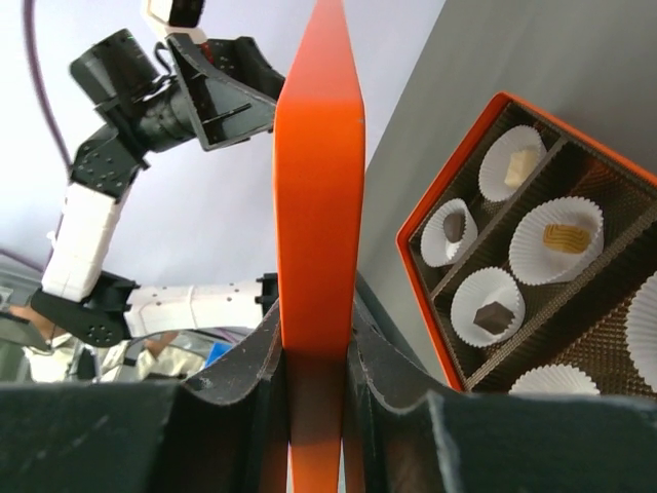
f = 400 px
Prompt: Which one is deeper in the image, the spot at pixel (256,381) or the dark square at (493,315)?
Response: the dark square at (493,315)

Prompt: For my depth test, please say which of the spot at pixel (580,372) and the box at (432,308) is the farther object.
Response: the box at (432,308)

Prompt: How far does the camera sit from the spot at pixel (305,86)?
Response: 76 millimetres

Prompt: Check which of the spot at pixel (239,457) and the spot at pixel (620,100) is farther from the camera.
Response: the spot at pixel (620,100)

